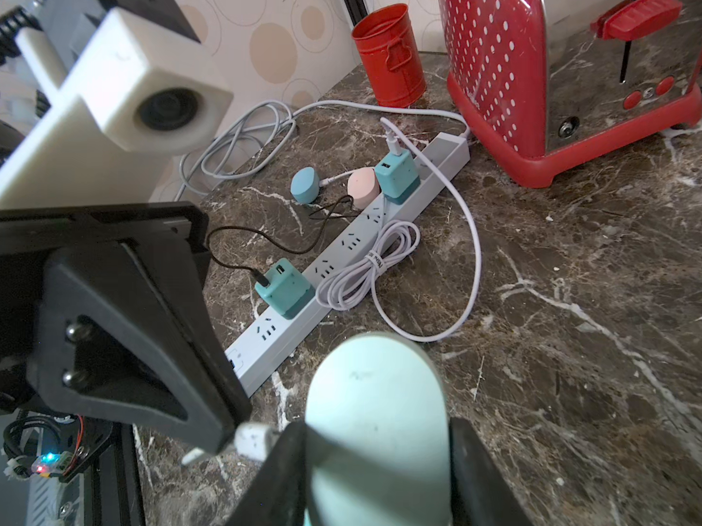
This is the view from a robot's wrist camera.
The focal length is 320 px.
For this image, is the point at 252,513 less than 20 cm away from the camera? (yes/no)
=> Yes
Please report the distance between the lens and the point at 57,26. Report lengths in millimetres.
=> Around 103 mm
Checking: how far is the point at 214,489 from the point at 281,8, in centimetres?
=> Around 77 cm
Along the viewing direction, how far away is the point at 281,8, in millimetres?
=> Around 665 mm
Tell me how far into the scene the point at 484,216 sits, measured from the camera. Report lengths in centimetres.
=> Around 34 cm
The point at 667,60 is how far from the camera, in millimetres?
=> Around 243 mm
